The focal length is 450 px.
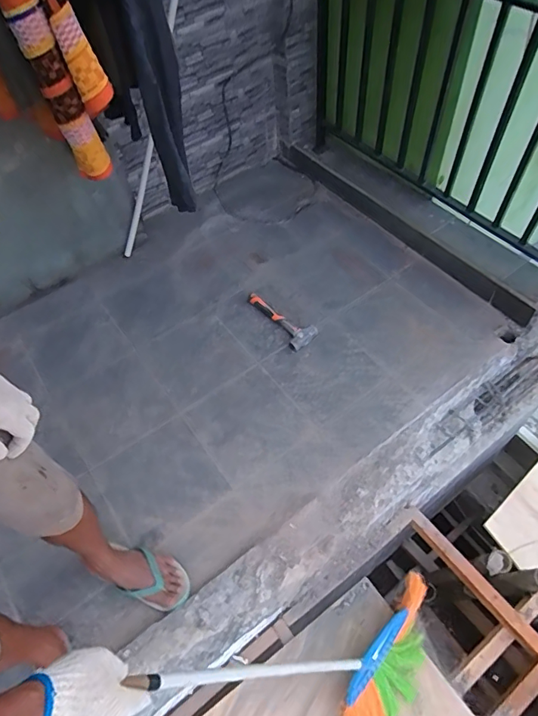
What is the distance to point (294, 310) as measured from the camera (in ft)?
4.964

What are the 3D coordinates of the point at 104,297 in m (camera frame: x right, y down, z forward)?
(-0.565, -0.208, 1.554)

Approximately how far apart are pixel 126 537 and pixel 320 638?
54.7cm

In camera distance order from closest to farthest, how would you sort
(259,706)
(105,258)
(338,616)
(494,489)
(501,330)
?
(259,706) → (338,616) → (501,330) → (105,258) → (494,489)

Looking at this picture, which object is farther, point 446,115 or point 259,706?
point 446,115

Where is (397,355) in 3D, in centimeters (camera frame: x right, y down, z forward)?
(40.0, -0.8, 141.1)

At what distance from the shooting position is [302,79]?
1.564 meters

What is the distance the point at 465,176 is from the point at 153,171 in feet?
3.451

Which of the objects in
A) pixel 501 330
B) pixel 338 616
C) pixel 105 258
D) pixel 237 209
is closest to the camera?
pixel 338 616

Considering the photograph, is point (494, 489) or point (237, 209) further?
point (494, 489)

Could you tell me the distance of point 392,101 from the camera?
1322mm

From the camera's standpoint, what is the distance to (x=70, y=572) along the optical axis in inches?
44.64

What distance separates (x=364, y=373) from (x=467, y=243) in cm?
54.2

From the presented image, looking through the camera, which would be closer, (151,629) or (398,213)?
(151,629)

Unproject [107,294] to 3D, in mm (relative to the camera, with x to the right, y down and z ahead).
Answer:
(-557, -219, 1560)

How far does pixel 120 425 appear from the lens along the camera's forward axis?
1337 millimetres

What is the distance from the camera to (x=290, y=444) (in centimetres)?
123.0

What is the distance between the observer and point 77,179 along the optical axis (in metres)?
1.405

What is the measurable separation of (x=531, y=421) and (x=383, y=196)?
129.7cm

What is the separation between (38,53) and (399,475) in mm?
1240

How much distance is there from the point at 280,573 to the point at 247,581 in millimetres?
81

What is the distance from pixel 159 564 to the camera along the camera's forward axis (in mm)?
1100

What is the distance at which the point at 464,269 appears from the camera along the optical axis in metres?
1.471
